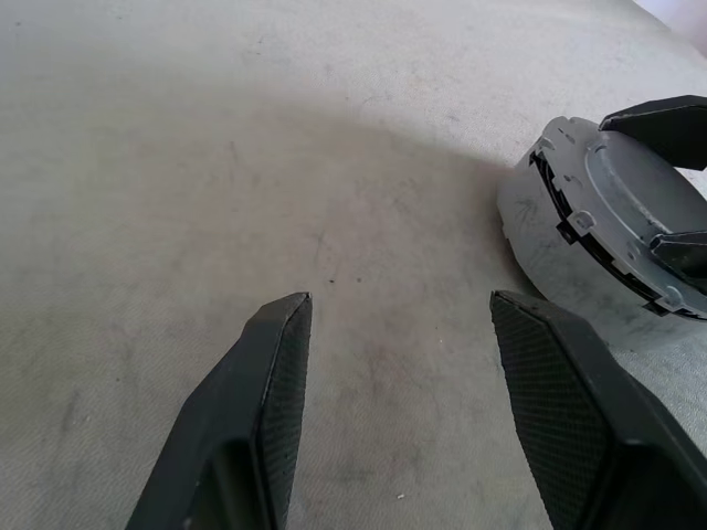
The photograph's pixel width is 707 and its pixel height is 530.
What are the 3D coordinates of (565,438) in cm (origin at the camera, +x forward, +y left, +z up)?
(6.8, -3.3, -2.7)

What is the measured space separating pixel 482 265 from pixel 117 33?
0.167 metres

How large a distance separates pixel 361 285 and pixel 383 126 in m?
0.087

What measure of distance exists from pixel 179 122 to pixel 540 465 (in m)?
0.148

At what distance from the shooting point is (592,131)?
6.39 inches

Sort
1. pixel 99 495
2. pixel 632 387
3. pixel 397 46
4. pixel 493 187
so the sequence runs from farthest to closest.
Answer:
pixel 397 46 > pixel 493 187 > pixel 99 495 > pixel 632 387

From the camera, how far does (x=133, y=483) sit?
0.086 m

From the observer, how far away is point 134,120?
0.145 m

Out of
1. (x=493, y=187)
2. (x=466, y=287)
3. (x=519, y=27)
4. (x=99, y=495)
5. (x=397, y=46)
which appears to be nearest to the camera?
(x=99, y=495)

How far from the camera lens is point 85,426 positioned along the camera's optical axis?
0.090 metres

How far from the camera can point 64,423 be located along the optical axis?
0.291 feet

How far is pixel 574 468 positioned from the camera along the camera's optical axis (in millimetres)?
66

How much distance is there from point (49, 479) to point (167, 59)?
0.152 metres

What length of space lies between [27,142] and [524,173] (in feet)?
0.522

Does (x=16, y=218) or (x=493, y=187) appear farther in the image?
(x=493, y=187)

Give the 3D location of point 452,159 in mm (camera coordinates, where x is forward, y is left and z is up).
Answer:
(190, -43, 46)

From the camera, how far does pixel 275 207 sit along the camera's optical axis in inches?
5.55

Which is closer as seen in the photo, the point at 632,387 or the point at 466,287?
the point at 632,387

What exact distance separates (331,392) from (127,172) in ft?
0.296

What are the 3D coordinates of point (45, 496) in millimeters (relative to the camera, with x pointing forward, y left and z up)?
(81, 58, -43)

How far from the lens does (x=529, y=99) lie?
25.2 centimetres

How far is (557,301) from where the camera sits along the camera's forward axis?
143 mm

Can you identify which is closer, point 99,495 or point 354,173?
point 99,495
